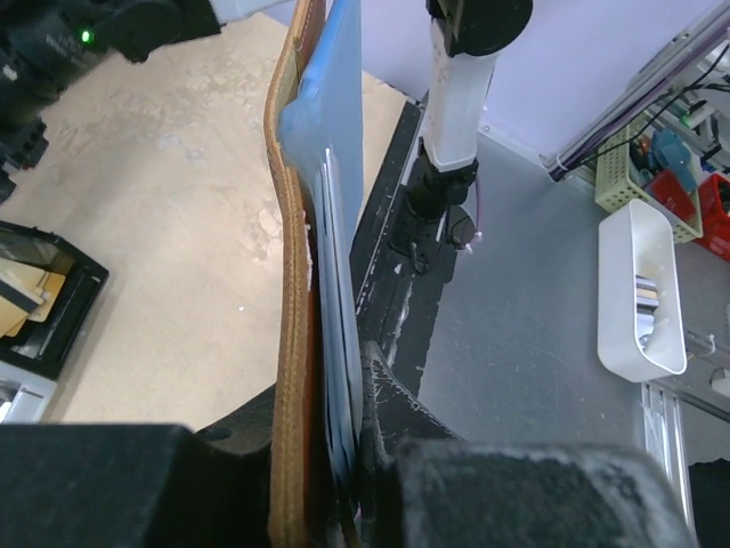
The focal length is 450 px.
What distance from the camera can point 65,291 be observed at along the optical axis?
1.461 feet

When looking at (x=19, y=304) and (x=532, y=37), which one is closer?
(x=19, y=304)

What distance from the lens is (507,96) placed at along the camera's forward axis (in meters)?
0.828

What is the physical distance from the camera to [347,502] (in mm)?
75

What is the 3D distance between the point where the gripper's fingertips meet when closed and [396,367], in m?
0.438

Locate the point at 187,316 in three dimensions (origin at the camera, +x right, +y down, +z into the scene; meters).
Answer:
(-0.209, 0.044, 0.506)

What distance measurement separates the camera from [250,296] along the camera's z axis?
54.7cm

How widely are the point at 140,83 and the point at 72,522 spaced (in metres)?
0.720

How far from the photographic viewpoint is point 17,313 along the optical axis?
1.395 ft

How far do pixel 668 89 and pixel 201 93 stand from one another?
2.428 feet

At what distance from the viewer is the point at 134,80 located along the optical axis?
0.613m

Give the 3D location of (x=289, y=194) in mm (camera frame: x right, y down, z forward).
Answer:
(-15, -15, 81)

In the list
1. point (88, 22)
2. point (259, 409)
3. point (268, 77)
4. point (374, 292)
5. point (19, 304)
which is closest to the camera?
point (259, 409)

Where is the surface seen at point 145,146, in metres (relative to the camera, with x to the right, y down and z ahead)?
(-0.295, -0.172, 0.577)

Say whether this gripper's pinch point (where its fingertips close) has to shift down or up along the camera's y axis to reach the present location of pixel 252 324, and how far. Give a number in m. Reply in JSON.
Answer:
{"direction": "down", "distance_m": 0.031}

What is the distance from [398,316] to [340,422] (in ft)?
1.762

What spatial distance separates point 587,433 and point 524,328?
177mm

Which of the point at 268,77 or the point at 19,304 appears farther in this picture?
the point at 268,77

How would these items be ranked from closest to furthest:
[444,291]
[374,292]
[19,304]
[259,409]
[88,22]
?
[259,409] → [88,22] → [19,304] → [374,292] → [444,291]

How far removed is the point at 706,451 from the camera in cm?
73.6

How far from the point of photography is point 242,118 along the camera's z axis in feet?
2.162

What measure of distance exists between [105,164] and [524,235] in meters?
0.649

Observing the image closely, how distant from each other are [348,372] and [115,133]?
0.622m

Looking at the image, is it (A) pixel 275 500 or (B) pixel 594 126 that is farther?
(B) pixel 594 126

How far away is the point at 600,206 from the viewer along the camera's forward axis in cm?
90.5

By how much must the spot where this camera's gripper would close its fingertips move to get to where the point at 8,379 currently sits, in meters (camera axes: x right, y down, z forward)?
(-0.296, 0.061, 0.221)

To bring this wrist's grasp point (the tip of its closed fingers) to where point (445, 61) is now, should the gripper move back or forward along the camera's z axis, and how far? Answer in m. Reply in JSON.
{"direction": "forward", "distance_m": 0.266}
